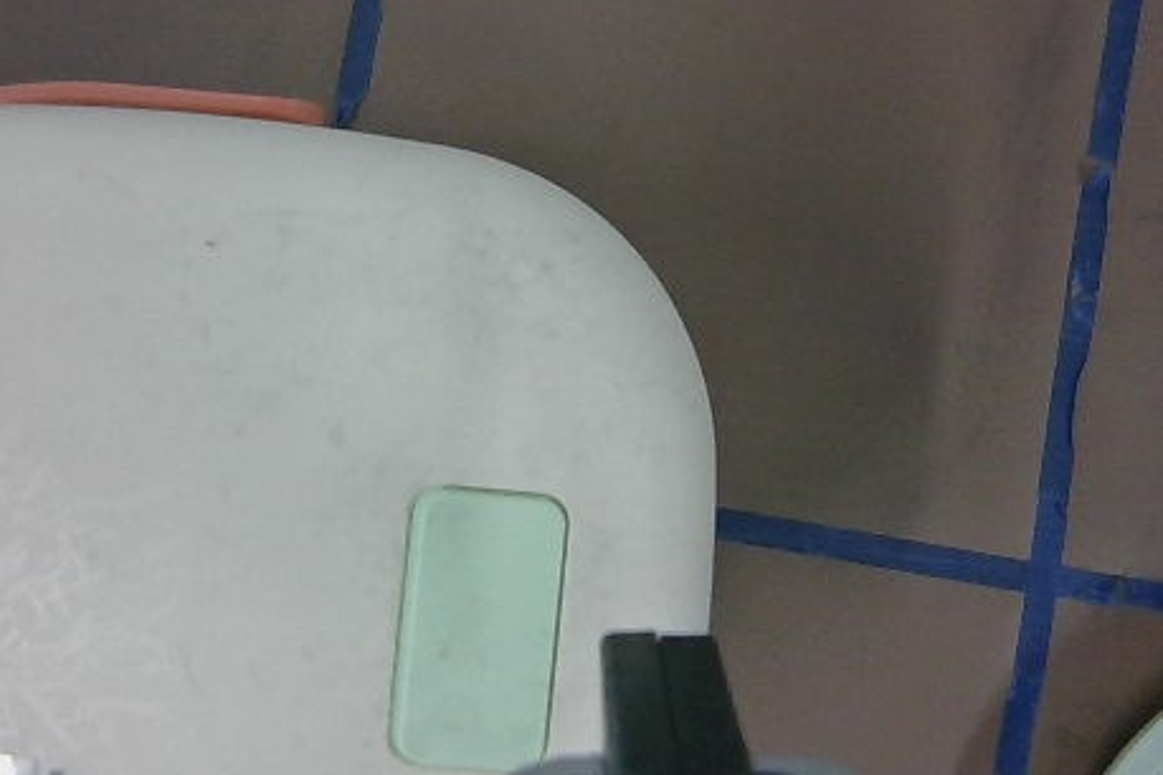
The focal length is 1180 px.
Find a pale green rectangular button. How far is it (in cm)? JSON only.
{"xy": [485, 624], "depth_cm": 19.1}
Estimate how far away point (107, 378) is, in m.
0.19
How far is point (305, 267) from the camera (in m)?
0.20
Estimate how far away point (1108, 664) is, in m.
0.37
